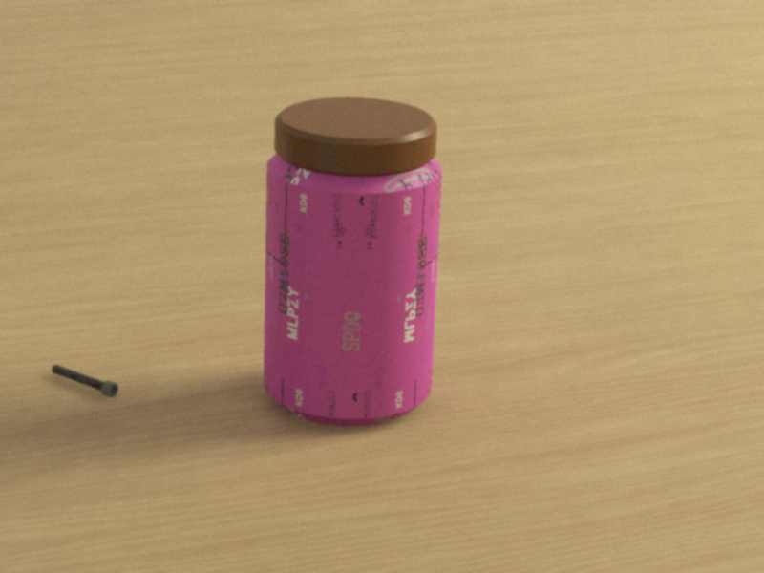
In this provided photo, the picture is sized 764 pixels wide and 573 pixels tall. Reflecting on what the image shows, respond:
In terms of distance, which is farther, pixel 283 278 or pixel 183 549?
pixel 283 278

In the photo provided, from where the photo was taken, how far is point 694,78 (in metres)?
1.324

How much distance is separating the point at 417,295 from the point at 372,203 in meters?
0.046

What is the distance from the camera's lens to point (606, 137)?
3.874 ft

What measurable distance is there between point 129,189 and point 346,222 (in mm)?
335

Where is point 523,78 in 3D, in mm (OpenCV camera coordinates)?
(94, -138, 1308)

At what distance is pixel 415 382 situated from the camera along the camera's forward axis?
0.780 meters

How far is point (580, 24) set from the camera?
1467mm

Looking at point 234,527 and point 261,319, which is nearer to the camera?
point 234,527

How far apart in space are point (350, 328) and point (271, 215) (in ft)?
0.176

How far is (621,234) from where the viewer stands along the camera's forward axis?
3.323ft

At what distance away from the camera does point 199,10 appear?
57.71 inches

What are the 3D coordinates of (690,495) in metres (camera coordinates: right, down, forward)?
(0.115, 0.078, 0.732)

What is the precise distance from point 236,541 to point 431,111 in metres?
0.579

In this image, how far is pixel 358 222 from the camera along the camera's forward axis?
0.743 metres

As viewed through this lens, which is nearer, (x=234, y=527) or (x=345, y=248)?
(x=234, y=527)

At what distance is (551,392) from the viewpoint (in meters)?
0.817
